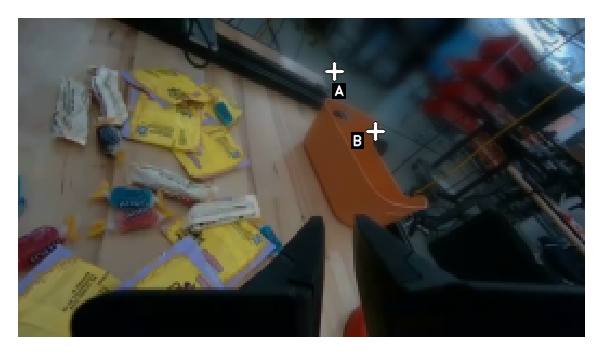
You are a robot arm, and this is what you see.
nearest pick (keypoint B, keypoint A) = keypoint B
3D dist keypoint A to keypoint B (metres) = 3.75
